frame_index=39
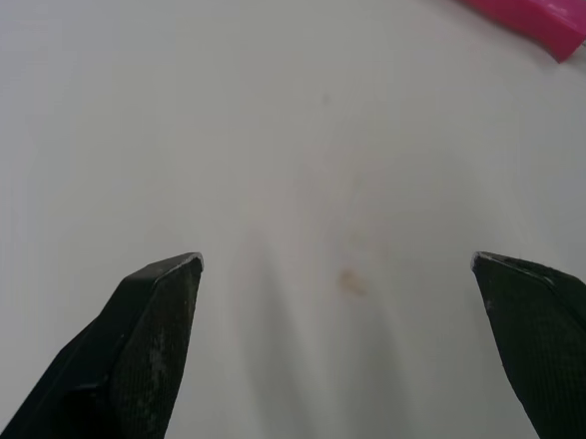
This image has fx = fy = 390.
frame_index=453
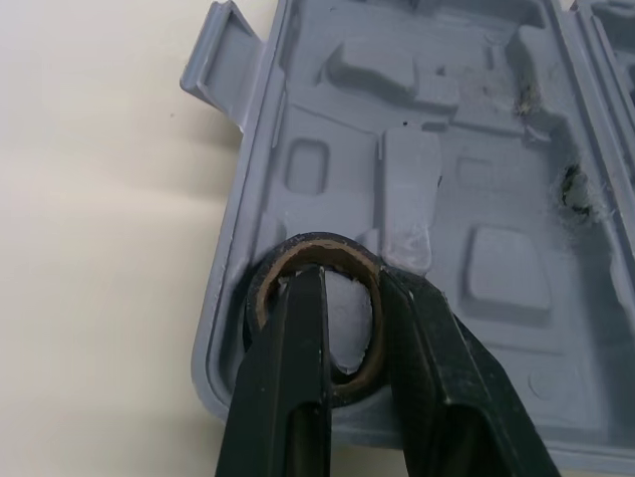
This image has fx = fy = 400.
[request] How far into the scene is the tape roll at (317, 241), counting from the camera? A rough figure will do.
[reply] 106 mm
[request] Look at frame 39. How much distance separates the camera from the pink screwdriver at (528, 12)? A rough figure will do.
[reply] 158 mm
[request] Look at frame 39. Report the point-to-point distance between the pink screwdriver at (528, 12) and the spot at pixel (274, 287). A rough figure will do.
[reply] 154 mm
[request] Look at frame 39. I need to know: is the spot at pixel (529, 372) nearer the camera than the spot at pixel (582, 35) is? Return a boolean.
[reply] true
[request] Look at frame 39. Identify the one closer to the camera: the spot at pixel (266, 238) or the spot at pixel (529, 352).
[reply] the spot at pixel (529, 352)
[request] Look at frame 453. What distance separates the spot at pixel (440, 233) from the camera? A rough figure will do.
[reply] 128 mm
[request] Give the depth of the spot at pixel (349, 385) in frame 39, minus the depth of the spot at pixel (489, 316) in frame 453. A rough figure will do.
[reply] 28 mm
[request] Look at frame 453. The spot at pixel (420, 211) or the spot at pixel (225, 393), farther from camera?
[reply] the spot at pixel (420, 211)
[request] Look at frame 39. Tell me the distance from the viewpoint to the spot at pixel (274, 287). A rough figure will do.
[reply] 158 mm
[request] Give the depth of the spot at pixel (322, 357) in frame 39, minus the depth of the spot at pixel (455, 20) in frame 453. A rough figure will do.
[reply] -36 mm
